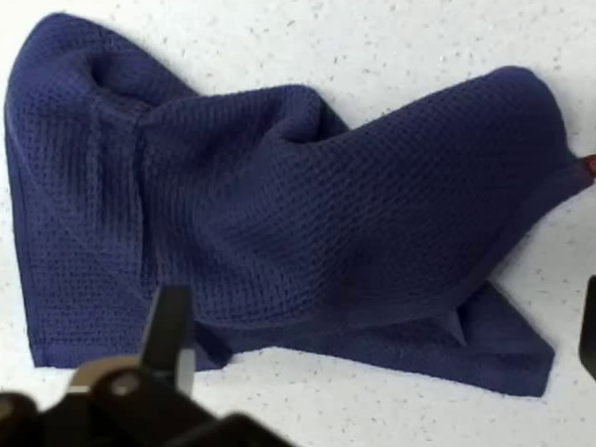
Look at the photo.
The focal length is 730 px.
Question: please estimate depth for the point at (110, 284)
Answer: Roughly 39.4 cm.

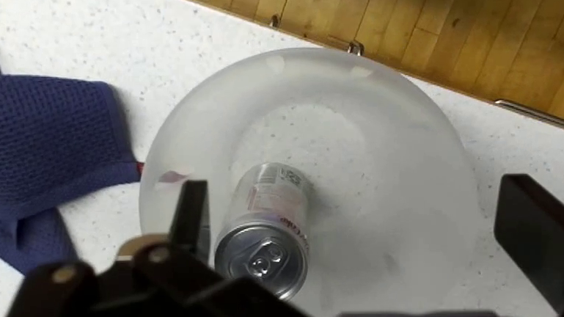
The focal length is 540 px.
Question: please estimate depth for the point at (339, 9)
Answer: Roughly 121.4 cm.

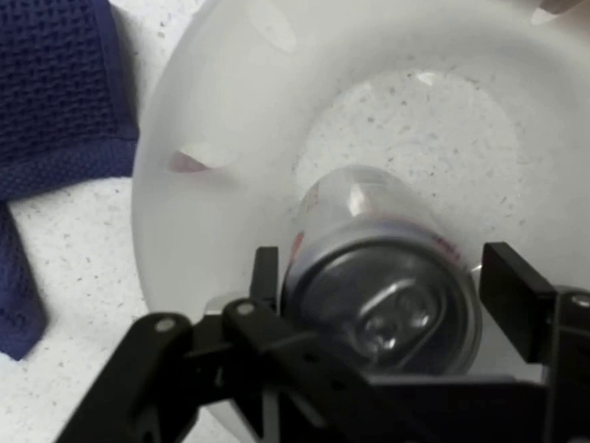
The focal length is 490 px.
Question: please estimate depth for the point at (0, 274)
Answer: Roughly 23.6 cm.

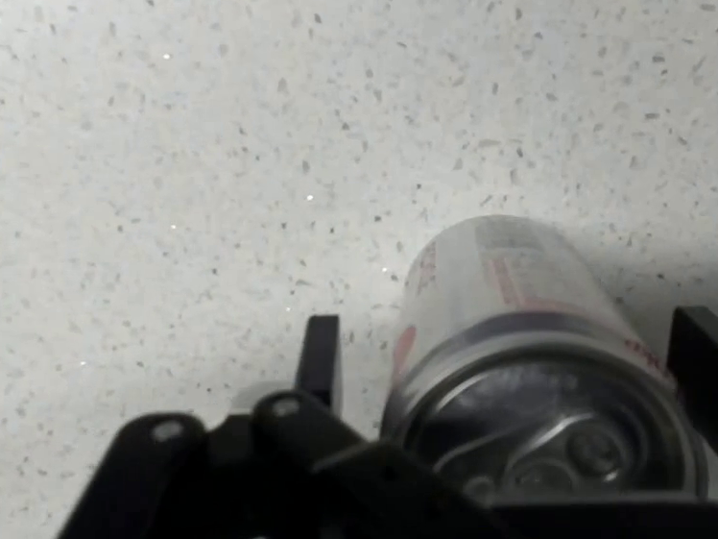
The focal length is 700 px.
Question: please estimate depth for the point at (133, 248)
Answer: Roughly 22.7 cm.

